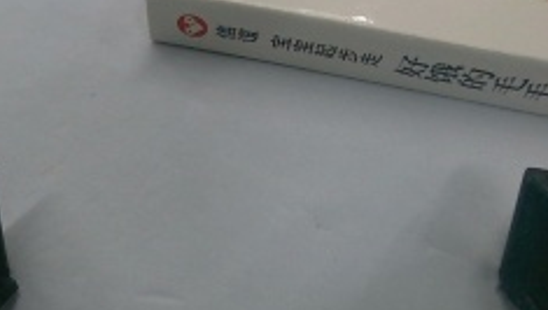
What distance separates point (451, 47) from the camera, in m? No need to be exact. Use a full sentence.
Looking through the camera, point (451, 47) is about 0.11 m away.

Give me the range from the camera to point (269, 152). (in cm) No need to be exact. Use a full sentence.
The camera sees point (269, 152) at a depth of 11 cm.

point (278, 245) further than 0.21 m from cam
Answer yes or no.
no

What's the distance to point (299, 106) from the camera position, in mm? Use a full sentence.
The camera sees point (299, 106) at a depth of 114 mm.

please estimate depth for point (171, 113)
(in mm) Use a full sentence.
Along the camera's viewing axis, point (171, 113) is 109 mm out.

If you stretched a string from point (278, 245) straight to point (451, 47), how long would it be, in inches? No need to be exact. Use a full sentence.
As the crow flies, point (278, 245) to point (451, 47) is 2 in.

